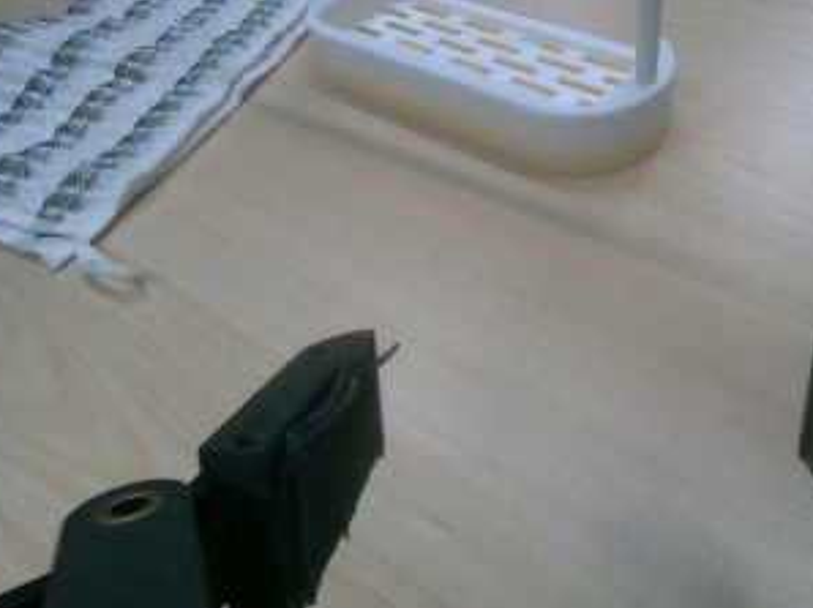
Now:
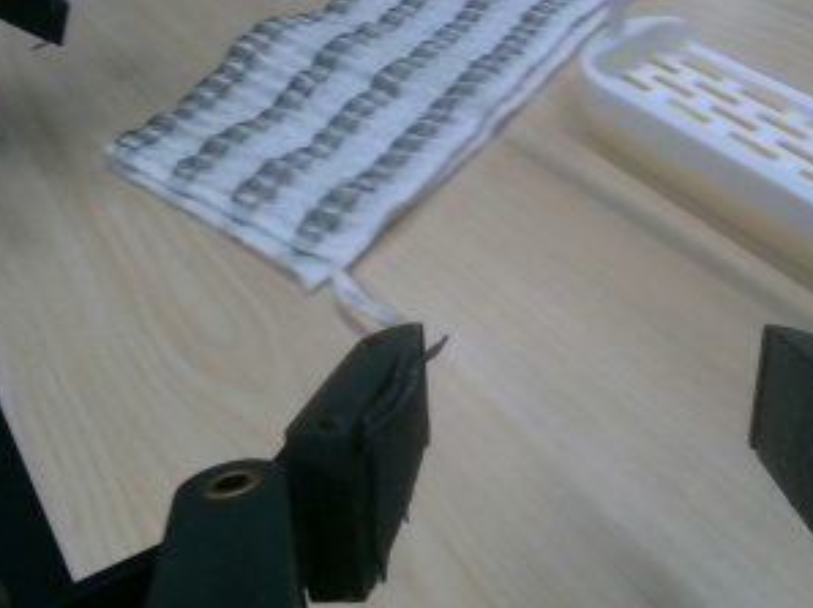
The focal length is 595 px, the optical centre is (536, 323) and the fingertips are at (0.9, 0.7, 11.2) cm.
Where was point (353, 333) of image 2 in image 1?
[104, 297]
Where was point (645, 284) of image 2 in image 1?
[382, 202]
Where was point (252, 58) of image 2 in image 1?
out of view
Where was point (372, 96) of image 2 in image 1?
[117, 85]
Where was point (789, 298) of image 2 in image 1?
[512, 189]
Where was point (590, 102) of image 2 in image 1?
[325, 54]
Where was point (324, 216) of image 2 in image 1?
[65, 198]
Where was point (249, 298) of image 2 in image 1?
out of view
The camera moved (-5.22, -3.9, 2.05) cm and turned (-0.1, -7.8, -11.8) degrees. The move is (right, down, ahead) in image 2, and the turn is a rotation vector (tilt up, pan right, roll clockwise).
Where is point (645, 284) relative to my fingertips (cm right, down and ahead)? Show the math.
Match in image 1: (382, 202)
Lens distortion: small
With the camera's turn undone = (382, 202) rotated by (0.1, 7.8, 11.8) degrees = (493, 184)
Parallax in x = 493 - 645 = -152 px
Pixels from centre = 493 - 536 = -43 px
Depth = (focal length * move right - pixels from centre * move ahead) / parallax = (595 * (-5.22) - (-43) * 2.05) / (-152) = (-3105.9 - (-88.15)) / (-152) = -3017.75 / (-152) = 19.9 cm
Right of the camera = (x - centre x) * depth / focal length = (645 - 536) * 19.9 / 595 = 3.6 cm
Down from the camera = (y - centre y) * depth / focal length = (284 - 323) * 19.9 / 595 = -1.3 cm
Offset = (right, down, depth) - fingertips = (3.6, -1.3, 19.9) - (0.9, 0.7, 11.2) = (2.7, -2.0, 8.7) cm
Would closing now pinch that exact spot? no
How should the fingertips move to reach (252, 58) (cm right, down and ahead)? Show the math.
Match in image 1: out of view, so can't triangulate
Depth by eye ≈ 28.4 cm
Right of the camera ≈ -13.7 cm
Down from the camera ≈ -12.8 cm
Offset = (right, down, depth) - fingertips = (-13.7, -12.8, 28.4) - (0.9, 0.7, 11.2) = (-14.6, -13.5, 17.2) cm
Would closing now pinch that exact spot? no
